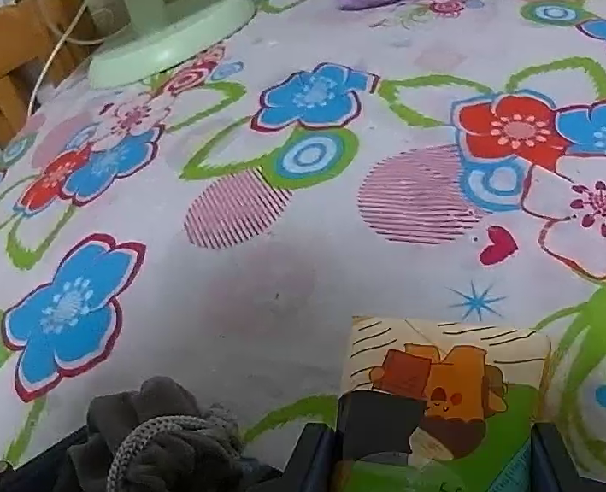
Question: Which is more close to camera, the spot at (279,357) or the spot at (524,162)?
Answer: the spot at (279,357)

Question: What depth would a depth sensor at the camera report for the spot at (504,410)?
Answer: 10.3 cm

Question: From the camera's point of view, is the spot at (68,123) or the spot at (73,2) farther away?
Answer: the spot at (73,2)

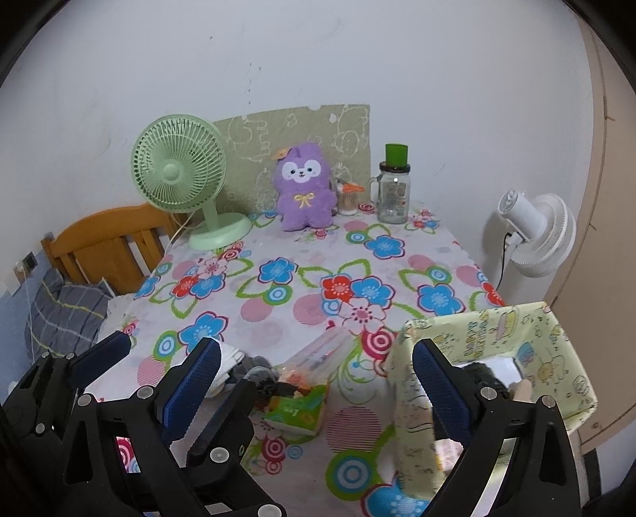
Question: Which is more close to camera, the spot at (302,473) or the spot at (287,250)?
Answer: the spot at (302,473)

Question: What depth would a depth sensor at the camera report for the spot at (346,407)?
Answer: 23.8 cm

Question: From the camera's point of view, is the spot at (312,346) or the spot at (427,162) farther away?
Answer: the spot at (427,162)

